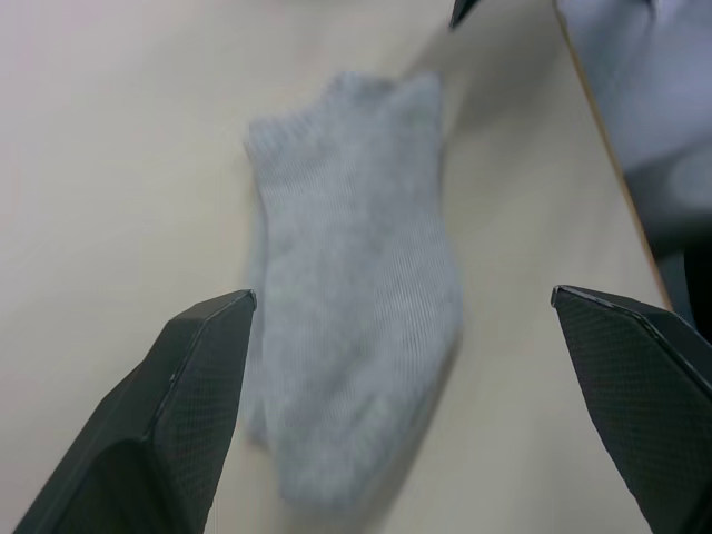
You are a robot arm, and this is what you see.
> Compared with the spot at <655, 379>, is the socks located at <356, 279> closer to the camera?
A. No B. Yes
A.
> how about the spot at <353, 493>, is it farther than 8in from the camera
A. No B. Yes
A.
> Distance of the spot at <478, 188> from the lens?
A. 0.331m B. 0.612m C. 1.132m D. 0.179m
D.
